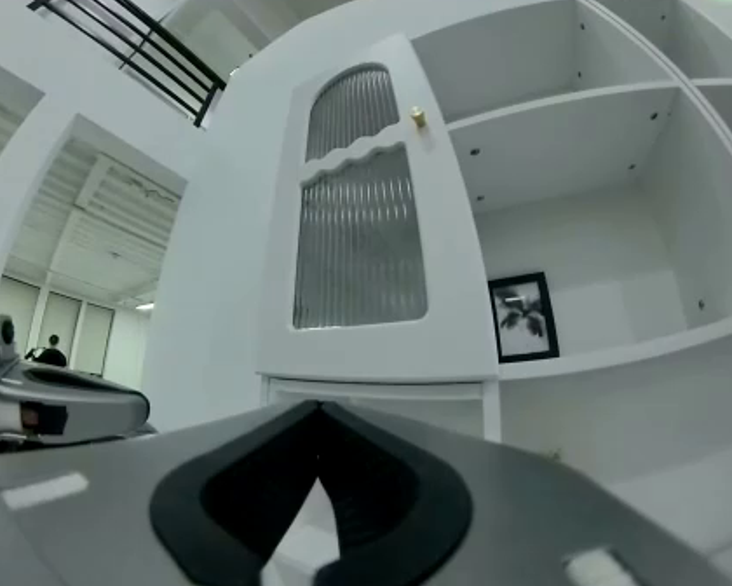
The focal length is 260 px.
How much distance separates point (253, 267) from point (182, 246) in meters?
0.650

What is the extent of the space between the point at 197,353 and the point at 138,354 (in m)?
6.241

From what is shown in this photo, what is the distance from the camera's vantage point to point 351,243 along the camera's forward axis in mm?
337

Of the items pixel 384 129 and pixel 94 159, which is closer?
pixel 384 129

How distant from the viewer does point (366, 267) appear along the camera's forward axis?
318 millimetres

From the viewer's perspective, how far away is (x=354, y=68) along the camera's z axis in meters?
0.443

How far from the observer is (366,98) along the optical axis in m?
0.399

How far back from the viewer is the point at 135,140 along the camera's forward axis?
965 mm

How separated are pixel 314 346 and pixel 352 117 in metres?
0.380

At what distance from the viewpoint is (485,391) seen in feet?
0.779

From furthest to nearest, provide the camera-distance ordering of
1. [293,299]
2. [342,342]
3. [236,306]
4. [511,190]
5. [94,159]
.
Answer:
[94,159], [236,306], [511,190], [293,299], [342,342]

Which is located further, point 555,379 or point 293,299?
point 555,379

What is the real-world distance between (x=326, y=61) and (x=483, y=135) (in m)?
1.123

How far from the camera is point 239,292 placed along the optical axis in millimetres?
785

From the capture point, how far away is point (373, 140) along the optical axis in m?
0.353

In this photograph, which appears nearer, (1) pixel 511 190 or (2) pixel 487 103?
(1) pixel 511 190

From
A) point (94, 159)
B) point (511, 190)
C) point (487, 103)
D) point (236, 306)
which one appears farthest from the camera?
point (94, 159)

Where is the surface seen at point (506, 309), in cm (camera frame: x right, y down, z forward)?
(24.9, 3.1, 45.2)

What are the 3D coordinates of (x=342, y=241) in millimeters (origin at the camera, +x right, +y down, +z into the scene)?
(-30, -69, 344)

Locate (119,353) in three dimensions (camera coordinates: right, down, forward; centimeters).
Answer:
(-558.2, 152.0, 441.4)

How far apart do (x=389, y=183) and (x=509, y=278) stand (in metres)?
0.290

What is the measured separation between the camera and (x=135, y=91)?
0.905 meters

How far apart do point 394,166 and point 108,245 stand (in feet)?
11.773
